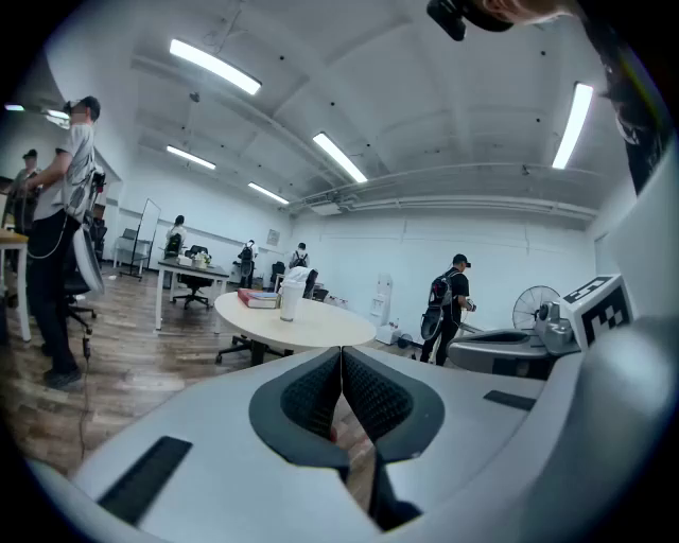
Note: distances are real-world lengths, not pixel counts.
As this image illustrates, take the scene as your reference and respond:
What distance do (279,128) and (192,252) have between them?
2.927 m

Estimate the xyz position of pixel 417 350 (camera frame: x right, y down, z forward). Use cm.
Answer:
(150.0, 155.5, 271.4)

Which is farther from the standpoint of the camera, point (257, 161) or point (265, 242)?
point (265, 242)

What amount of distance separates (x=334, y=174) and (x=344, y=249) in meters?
2.017

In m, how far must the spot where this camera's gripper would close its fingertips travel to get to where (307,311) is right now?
1.007

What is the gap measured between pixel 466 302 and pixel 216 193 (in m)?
6.412

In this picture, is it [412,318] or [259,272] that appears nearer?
[412,318]

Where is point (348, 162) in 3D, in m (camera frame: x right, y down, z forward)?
(0.152, -1.782, 2.371)

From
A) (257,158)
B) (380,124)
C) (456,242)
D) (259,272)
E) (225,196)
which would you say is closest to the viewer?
(380,124)

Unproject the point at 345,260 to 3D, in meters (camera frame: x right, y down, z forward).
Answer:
(0.161, -0.259, 4.332)

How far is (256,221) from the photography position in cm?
505.3

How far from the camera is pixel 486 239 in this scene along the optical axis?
7.888 ft

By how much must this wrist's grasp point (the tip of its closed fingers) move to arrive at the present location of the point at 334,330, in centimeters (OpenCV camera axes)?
(-3.2, 25.4, 67.1)

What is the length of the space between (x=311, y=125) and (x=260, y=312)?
341.0 cm

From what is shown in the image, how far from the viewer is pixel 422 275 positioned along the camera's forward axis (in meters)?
3.069

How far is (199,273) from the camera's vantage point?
145.6 cm

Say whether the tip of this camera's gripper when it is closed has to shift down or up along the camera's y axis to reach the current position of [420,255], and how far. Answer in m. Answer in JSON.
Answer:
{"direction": "up", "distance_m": 0.367}

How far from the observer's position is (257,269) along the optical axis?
5304mm

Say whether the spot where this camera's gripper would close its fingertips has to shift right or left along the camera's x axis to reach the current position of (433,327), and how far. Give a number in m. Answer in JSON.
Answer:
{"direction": "right", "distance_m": 1.333}

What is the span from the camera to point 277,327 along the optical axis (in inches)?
25.46

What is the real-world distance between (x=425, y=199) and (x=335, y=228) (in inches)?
106.88

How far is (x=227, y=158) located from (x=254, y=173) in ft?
2.702

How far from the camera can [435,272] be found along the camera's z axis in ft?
9.586

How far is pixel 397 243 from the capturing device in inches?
139.35

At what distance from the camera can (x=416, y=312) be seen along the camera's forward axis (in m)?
2.995

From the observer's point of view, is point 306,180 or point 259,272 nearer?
point 306,180

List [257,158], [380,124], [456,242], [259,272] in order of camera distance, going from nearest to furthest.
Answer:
[380,124], [456,242], [257,158], [259,272]
